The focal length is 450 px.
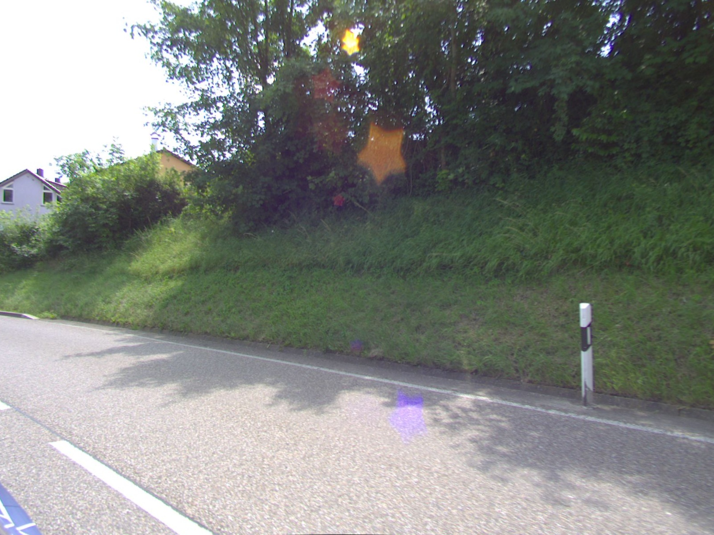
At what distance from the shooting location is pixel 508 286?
7.28 m

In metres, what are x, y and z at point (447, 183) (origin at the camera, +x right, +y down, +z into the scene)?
(2.18, -1.98, 10.83)

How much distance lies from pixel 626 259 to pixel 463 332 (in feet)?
8.49

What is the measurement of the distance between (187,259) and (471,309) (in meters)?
9.31

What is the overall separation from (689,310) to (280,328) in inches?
260

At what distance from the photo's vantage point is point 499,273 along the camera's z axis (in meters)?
7.62

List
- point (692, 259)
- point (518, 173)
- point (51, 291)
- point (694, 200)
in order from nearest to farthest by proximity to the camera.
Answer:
1. point (692, 259)
2. point (694, 200)
3. point (518, 173)
4. point (51, 291)

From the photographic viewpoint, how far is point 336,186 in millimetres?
12719

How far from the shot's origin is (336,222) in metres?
11.9

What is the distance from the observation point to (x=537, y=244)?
748cm

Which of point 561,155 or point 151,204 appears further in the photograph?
point 151,204

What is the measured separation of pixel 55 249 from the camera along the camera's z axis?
63.1ft

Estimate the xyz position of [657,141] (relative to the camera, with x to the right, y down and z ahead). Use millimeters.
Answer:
(5605, -2298, 8501)

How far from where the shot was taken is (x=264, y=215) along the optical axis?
534 inches

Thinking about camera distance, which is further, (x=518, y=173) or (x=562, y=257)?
(x=518, y=173)

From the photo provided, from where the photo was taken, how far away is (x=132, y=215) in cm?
1801

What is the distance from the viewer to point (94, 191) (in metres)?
17.2

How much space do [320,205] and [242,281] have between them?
340cm

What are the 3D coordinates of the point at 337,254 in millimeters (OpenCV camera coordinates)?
(-441, -290, 10073)

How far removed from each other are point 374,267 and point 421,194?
302 cm

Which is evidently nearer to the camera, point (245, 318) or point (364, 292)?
point (364, 292)

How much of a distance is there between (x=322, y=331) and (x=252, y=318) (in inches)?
89.3

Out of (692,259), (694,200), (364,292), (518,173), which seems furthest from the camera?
(518,173)
